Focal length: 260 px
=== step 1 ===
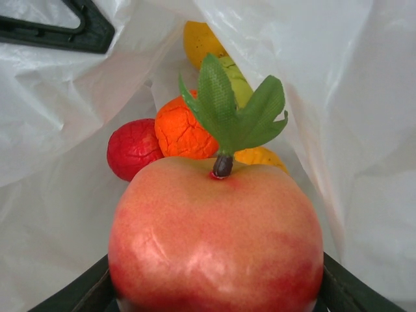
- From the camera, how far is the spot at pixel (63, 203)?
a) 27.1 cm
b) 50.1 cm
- a
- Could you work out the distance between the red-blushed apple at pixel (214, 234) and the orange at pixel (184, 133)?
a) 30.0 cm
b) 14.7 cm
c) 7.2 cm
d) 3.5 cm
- b
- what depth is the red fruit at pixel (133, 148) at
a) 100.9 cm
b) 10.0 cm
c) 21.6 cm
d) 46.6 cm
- c
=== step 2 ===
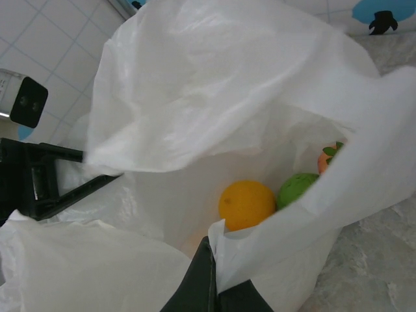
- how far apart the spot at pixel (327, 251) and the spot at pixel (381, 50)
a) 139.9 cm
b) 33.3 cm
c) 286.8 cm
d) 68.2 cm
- b
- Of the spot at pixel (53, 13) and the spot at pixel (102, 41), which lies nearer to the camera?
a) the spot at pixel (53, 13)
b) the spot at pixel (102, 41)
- a
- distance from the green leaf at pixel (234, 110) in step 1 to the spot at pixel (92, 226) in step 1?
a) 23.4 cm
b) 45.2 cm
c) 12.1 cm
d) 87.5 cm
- a
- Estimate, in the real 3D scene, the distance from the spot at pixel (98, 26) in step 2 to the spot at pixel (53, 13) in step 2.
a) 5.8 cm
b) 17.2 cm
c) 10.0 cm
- c
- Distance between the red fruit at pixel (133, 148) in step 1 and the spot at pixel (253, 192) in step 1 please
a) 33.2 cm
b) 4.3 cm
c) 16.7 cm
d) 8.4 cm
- c
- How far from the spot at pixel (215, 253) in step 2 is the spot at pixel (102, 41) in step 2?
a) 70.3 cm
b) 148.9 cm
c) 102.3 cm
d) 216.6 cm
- a
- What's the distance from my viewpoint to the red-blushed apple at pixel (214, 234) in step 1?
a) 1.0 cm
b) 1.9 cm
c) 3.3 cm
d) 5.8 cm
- d
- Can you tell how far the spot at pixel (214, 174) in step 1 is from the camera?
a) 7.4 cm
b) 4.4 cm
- a
